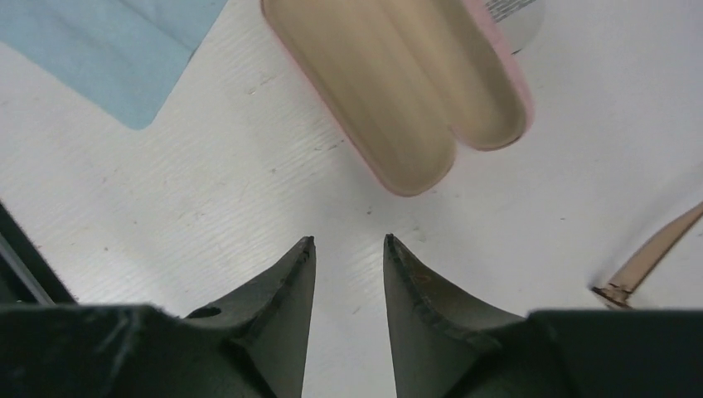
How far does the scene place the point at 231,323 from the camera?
6.3 centimetres

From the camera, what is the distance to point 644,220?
0.836 feet

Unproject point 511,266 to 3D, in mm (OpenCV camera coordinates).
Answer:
(119, 50, 258)

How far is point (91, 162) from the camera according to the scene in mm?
246

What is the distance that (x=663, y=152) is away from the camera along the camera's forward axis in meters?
0.250

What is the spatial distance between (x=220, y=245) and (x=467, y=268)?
178 millimetres

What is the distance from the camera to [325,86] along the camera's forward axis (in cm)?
24.3

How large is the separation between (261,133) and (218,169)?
3.9 centimetres

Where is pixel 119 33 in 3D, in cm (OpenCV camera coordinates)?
(-15.2, -11.0, 23.7)

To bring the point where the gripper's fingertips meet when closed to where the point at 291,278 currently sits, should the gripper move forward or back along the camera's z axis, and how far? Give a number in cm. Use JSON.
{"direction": "back", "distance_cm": 5.3}

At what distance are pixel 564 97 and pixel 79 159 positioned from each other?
338mm

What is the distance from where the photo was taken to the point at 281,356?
7.5cm

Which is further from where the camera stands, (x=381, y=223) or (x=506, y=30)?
(x=381, y=223)

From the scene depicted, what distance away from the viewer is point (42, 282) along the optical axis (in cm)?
25.9

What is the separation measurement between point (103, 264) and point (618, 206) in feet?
1.223

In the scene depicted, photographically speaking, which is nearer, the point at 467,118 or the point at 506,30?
the point at 506,30

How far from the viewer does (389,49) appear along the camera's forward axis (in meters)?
0.240

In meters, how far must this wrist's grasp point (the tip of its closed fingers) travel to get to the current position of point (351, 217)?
0.104

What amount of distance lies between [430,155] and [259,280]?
0.182m

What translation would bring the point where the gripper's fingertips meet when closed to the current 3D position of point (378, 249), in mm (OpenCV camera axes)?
(23, 19, 106)

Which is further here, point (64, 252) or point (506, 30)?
point (64, 252)

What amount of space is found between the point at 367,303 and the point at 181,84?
0.657 ft

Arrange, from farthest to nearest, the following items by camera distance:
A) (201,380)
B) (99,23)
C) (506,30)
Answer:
(99,23)
(506,30)
(201,380)

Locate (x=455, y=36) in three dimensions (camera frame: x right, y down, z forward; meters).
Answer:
(0.063, -0.096, 0.210)

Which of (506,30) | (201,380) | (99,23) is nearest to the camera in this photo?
(201,380)

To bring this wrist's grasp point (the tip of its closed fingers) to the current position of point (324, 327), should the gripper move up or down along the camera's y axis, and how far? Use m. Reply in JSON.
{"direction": "down", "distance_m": 0.077}

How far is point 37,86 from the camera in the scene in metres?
0.240
